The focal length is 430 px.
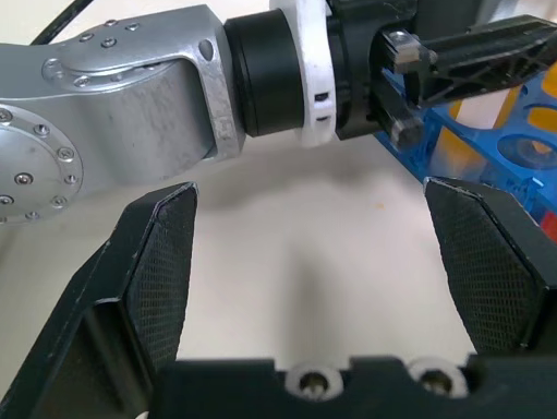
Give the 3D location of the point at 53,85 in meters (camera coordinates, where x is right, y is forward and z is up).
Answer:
(-0.068, 0.127, 0.038)

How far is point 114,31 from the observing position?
0.140 meters

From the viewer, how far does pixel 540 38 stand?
14.5cm

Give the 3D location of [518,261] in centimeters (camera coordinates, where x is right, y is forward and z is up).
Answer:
(3.7, 6.7, -0.8)

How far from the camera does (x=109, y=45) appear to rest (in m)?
0.135

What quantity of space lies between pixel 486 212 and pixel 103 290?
0.066m

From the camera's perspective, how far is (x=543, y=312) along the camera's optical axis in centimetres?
6.4

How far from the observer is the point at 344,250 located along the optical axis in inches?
7.98

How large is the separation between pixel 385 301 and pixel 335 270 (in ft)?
0.084

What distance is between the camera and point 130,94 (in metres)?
0.128

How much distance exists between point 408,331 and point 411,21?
0.117 metres

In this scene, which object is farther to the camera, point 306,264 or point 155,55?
point 306,264

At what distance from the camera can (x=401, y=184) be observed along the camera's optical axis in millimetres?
239

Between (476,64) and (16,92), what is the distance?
14.6 centimetres

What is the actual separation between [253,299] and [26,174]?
9.8 cm

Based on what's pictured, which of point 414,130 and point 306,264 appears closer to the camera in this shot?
point 414,130

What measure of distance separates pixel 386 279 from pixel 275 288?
4.9 centimetres

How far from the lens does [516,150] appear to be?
0.188m

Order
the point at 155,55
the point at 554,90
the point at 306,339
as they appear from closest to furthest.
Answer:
the point at 155,55
the point at 306,339
the point at 554,90

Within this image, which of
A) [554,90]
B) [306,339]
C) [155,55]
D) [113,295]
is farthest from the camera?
[554,90]

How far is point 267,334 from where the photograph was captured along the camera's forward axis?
0.171m

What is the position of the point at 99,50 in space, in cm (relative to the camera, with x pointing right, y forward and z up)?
(-5.7, 13.4, 5.1)

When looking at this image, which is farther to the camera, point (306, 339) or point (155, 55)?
point (306, 339)
